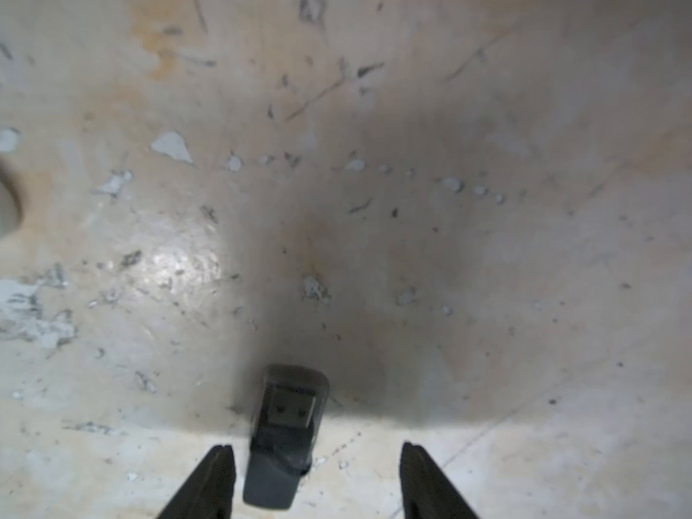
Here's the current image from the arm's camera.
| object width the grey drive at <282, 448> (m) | 0.019 |
